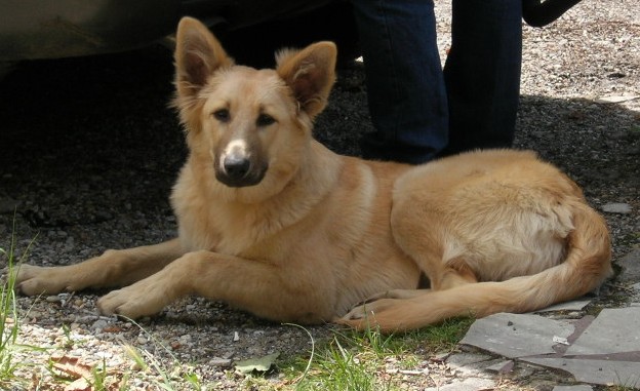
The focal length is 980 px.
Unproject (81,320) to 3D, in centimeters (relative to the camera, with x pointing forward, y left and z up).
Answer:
(359, 87, -46)

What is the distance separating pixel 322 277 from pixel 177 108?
898mm

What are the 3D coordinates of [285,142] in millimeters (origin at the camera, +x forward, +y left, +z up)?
(3803, 133, 206)

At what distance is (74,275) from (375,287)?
120cm

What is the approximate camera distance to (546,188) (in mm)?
3898

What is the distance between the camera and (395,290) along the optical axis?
3936mm

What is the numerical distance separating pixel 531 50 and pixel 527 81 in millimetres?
674

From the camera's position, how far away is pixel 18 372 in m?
2.99

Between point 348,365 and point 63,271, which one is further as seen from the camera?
point 63,271

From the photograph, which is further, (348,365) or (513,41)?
(513,41)

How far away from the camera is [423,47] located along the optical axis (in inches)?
170

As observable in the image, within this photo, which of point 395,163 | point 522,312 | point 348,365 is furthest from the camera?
point 395,163

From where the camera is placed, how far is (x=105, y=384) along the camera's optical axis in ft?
9.63

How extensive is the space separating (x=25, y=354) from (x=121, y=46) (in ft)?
4.11

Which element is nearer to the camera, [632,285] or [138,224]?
[632,285]

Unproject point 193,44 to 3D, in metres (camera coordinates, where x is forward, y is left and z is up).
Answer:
(3.79, 0.49, 0.58)

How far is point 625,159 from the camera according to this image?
5582mm

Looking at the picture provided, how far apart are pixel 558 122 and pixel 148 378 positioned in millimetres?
3962

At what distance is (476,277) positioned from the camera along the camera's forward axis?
3.91m

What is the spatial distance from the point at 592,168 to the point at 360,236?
6.47 ft

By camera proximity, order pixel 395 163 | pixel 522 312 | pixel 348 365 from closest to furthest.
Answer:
pixel 348 365, pixel 522 312, pixel 395 163

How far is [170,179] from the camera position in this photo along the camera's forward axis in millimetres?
5195

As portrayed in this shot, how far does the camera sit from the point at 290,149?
3.83m
